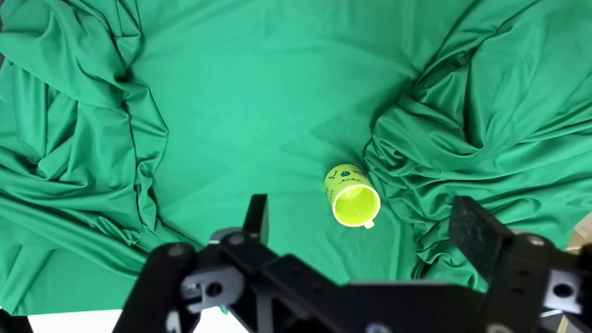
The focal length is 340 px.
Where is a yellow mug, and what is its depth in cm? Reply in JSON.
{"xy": [346, 206], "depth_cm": 65.9}
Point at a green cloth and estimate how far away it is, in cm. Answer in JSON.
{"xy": [186, 104], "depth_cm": 59.0}
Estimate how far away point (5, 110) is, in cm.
53.6
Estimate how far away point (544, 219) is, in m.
0.703
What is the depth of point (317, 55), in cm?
58.0
